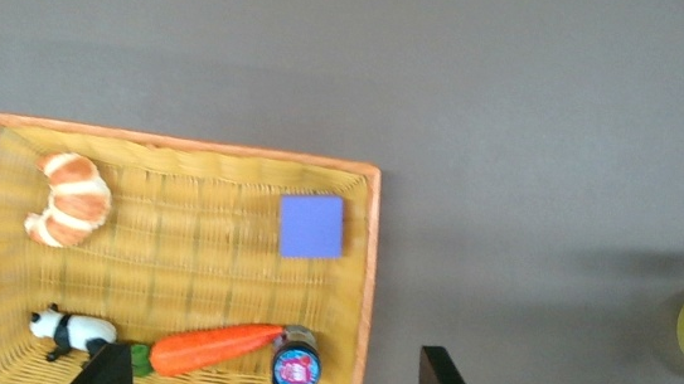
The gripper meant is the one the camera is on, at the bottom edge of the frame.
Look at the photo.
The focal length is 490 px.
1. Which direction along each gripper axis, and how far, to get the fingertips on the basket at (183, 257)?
12.7 cm to the left, 4.5 cm down and 37.4 cm forward
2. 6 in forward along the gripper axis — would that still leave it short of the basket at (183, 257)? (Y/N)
Y
